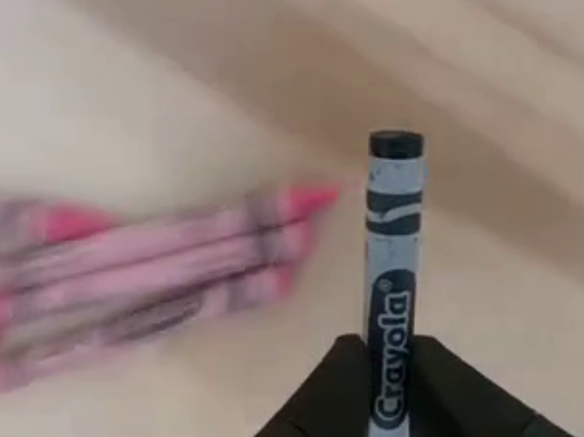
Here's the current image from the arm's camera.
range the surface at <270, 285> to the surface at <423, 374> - 64 mm
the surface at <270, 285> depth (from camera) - 149 mm
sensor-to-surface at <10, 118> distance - 152 mm
